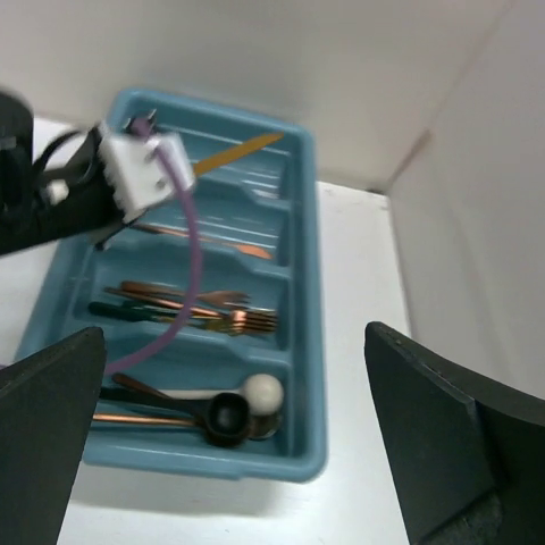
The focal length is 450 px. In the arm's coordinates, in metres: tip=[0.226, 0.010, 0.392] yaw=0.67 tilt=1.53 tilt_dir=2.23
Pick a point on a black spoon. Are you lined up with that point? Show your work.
Black spoon: at (225, 418)
Where the gripper would land if lowered straight down: (161, 522)
Error right in the picture ≈ 0.053 m
Error up in the picture ≈ 0.092 m
Picture right, in the arm's axes = (cos(yaw), sin(yaw)) = (cos(0.67), sin(0.67)) = (0.784, 0.621)
Picture up, in the arm's axes = (-sin(yaw), cos(yaw)) = (-0.621, 0.784)
Move = error right × picture right + error up × picture up = 0.053 × (0.784, 0.621) + 0.092 × (-0.621, 0.784) = (-0.016, 0.105) m
Goal = tip + move = (0.226, 0.010) + (-0.016, 0.105) = (0.210, 0.115) m
Distance to move = √((-0.016)² + 0.105²) = 0.106 m
Lined up (within 0.02 m)? 0.106 ≥ 0.02, so no
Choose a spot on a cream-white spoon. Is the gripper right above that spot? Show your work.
Cream-white spoon: at (261, 393)
Where the gripper would land if lowered straight down: (161, 522)
Error right in the picture ≈ 0.090 m
Error up in the picture ≈ 0.116 m
Picture right, in the arm's axes = (cos(yaw), sin(yaw)) = (cos(0.67), sin(0.67)) = (0.784, 0.621)
Picture up, in the arm's axes = (-sin(yaw), cos(yaw)) = (-0.621, 0.784)
Move = error right × picture right + error up × picture up = 0.090 × (0.784, 0.621) + 0.116 × (-0.621, 0.784) = (-0.001, 0.147) m
Goal = tip + move = (0.226, 0.010) + (-0.001, 0.147) = (0.225, 0.157) m
Distance to move = √((-0.001)² + 0.147²) = 0.147 m
Lined up (within 0.02 m)? 0.147 ≥ 0.02, so no
